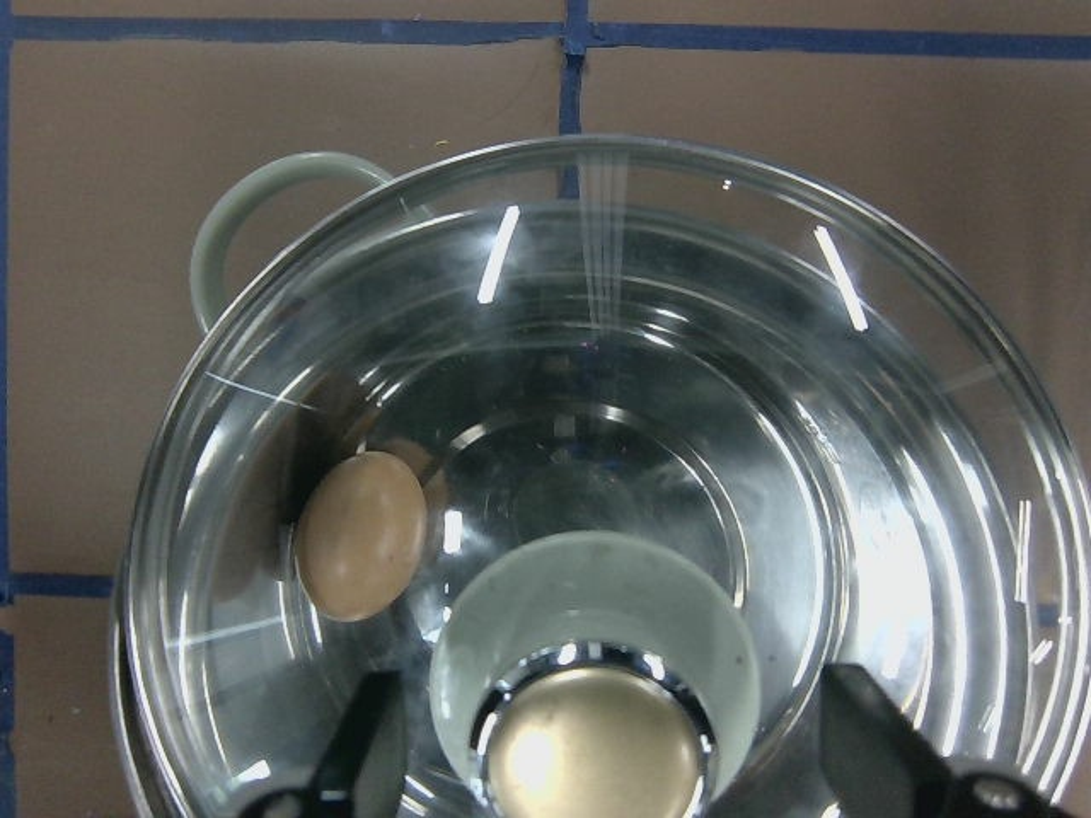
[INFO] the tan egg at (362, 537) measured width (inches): 1.8
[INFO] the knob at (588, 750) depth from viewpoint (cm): 15.1
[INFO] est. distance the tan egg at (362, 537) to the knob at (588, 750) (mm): 128
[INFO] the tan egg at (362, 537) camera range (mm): 257
